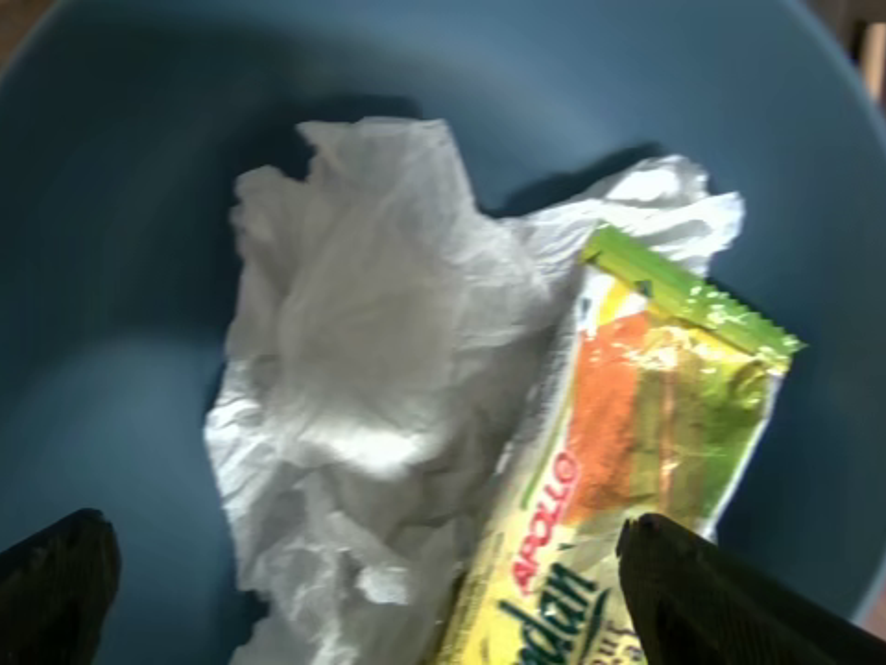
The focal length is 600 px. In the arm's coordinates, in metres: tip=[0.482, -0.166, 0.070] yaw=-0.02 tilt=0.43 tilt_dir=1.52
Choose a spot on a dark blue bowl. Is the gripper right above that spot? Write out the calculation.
Dark blue bowl: pixel (155, 93)
Spot straight below the gripper: (361, 468)
Gap right in the image: about -0.047 m
Gap up in the image: about 0.086 m
Image right, in the arm's axes = (cos(yaw), sin(yaw)) = (cos(-0.02), sin(-0.02)) = (1.000, -0.020)
Image up, in the arm's axes = (-sin(yaw), cos(yaw)) = (0.020, 1.000)
Move = gap right * image right + gap up * image up = -0.047 * (1.000, -0.020) + 0.086 * (0.020, 1.000) = (-0.045, 0.087) m
Target = tip + move = (0.482, -0.166) + (-0.045, 0.087) = (0.437, -0.079) m
Length of the move = sqrt((-0.045)^2 + 0.087^2) = 0.098 m
Lined up (within 0.02 m)? 0.098 >= 0.02, so no
